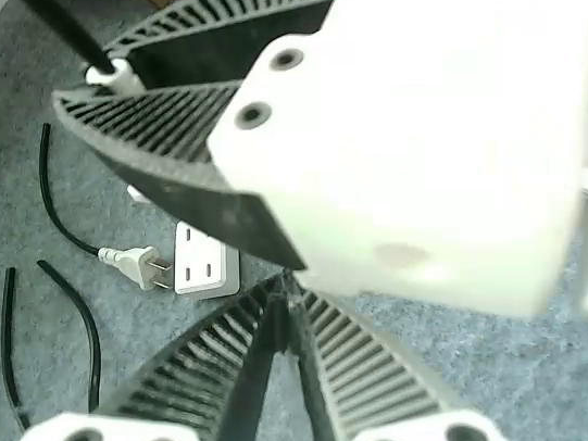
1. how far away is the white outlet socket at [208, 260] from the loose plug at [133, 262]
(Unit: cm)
4.8 cm.
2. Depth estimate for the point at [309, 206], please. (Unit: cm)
6.2 cm.
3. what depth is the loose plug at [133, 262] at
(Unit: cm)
27.1 cm.
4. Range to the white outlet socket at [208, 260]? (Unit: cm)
25.2 cm.
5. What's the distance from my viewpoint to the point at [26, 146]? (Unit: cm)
35.0 cm.
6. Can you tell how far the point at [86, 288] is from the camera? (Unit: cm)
30.1 cm.
